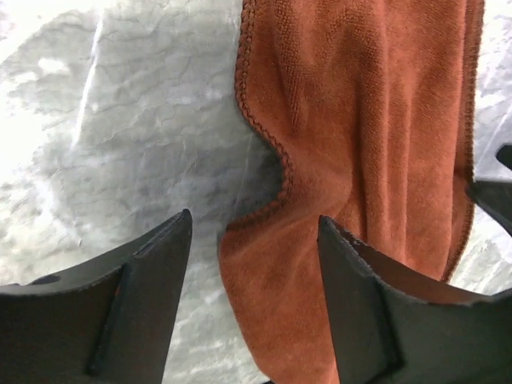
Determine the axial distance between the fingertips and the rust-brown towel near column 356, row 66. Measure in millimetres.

64 millimetres

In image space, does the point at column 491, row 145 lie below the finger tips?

no

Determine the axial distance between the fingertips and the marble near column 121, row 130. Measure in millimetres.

20 millimetres

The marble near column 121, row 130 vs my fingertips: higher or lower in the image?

higher

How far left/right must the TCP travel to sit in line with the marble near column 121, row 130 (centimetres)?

5.4 centimetres to the left

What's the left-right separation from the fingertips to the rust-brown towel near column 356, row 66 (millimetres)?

48 millimetres to the right

